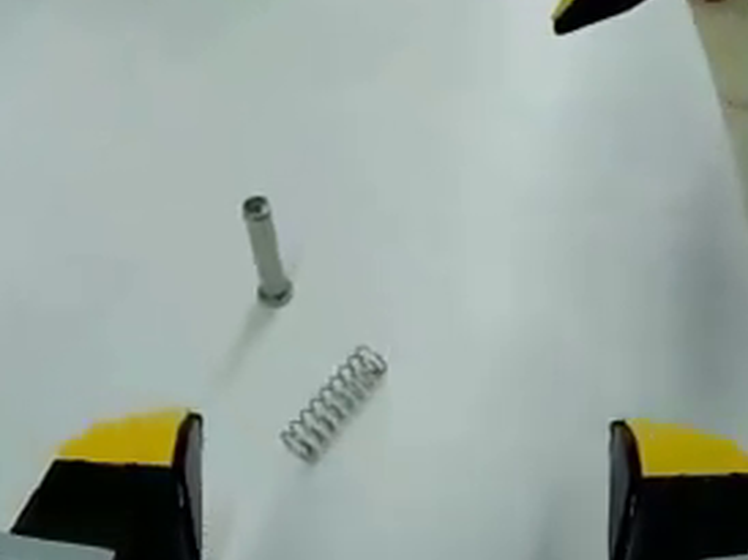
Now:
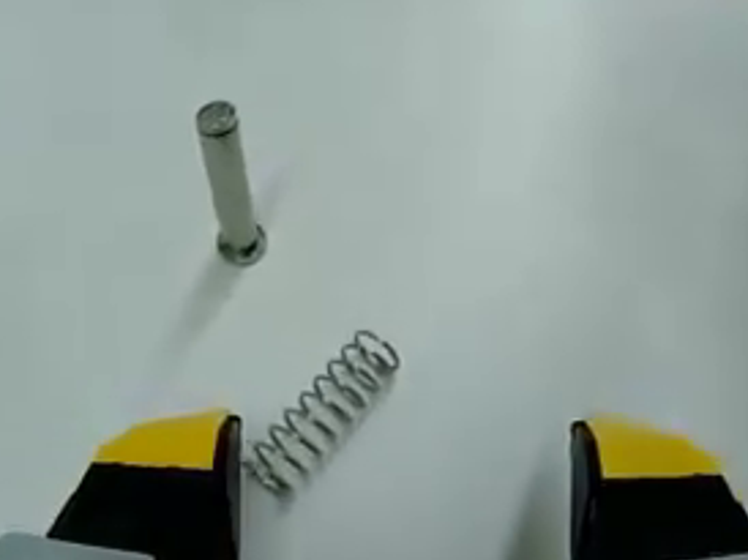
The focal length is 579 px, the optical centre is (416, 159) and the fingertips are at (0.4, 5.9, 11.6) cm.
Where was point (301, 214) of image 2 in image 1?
[318, 269]
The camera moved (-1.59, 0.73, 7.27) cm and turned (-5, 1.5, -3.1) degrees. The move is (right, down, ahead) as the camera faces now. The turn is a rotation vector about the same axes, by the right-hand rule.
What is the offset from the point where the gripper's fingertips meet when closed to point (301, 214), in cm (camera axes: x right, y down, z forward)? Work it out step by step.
In image 1: (318, 269)
Lens distortion: small
Without the rotation = (318, 269) rotated by (5, -1.5, 3.1) degrees = (299, 212)
Parallax in x = 299 - 301 = -2 px, too small to triangulate
Depth by eye ≈ 20.0 cm
Right of the camera = (x - centre x) × depth / focal length = (301 - 416) × 20.0 / 579 = -4.0 cm
Down from the camera = (y - centre y) × depth / focal length = (214 - 159) × 20.0 / 579 = 1.9 cm
From the fingertips = (right, down, depth) - fingertips = (-4.0, 1.9, 20.0) - (0.4, 5.9, 11.6) = (-4.4, -4.0, 8.4) cm
If I closed now, would that point be between the fingertips? no
